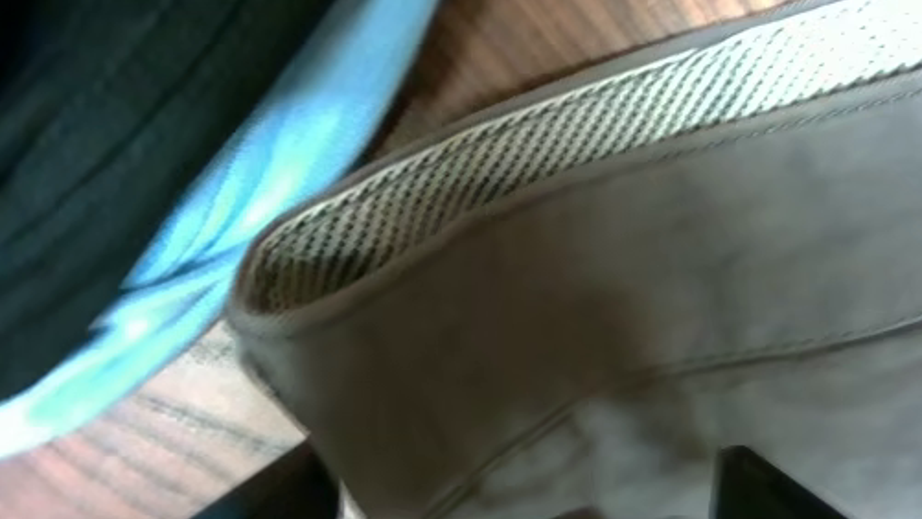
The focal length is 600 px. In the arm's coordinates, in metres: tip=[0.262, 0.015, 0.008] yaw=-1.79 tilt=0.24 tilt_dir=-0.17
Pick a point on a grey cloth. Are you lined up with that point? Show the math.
Grey cloth: at (806, 282)
Where the gripper would land: (529, 410)
Gap right in the picture ≈ 0.049 m
Gap up in the picture ≈ 0.026 m
Picture right, in the arm's axes = (cos(yaw), sin(yaw)) = (cos(-1.79), sin(-1.79)) = (-0.217, -0.976)
Picture up, in the arm's axes = (-sin(yaw), cos(yaw)) = (0.976, -0.217)
Move = gap right · picture right + gap up · picture up = 0.049 · (-0.217, -0.976) + 0.026 · (0.976, -0.217) = (0.015, -0.053) m
Goal = tip + move = (0.262, 0.015) + (0.015, -0.053) = (0.277, -0.038) m
Length of the move = √(0.015² + (-0.053)²) = 0.055 m
Lined up (within 0.02 m)? 0.055 ≥ 0.02, so no
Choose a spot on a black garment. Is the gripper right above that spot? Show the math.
Black garment: at (175, 11)
Where the gripper would land: (529, 410)
Gap right in the picture ≈ -0.044 m
Gap up in the picture ≈ 0.067 m
Picture right, in the arm's axes = (cos(yaw), sin(yaw)) = (cos(-1.79), sin(-1.79)) = (-0.217, -0.976)
Picture up, in the arm's axes = (-sin(yaw), cos(yaw)) = (0.976, -0.217)
Move = gap right · picture right + gap up · picture up = -0.044 · (-0.217, -0.976) + 0.067 · (0.976, -0.217) = (0.075, 0.028) m
Goal = tip + move = (0.262, 0.015) + (0.075, 0.028) = (0.337, 0.043) m
Length of the move = √(0.075² + 0.028²) = 0.080 m
Lined up (within 0.02 m)? 0.080 ≥ 0.02, so no
